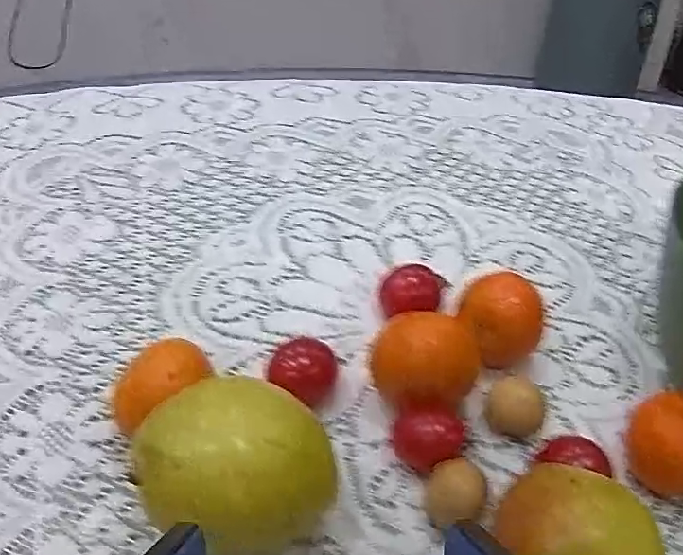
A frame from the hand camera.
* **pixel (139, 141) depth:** 47.6 centimetres
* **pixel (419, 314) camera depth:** 29.1 centimetres
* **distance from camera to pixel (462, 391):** 28.5 centimetres
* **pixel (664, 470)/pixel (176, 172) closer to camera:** Pixel (664, 470)
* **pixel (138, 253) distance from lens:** 37.6 centimetres
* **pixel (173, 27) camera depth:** 148.4 centimetres
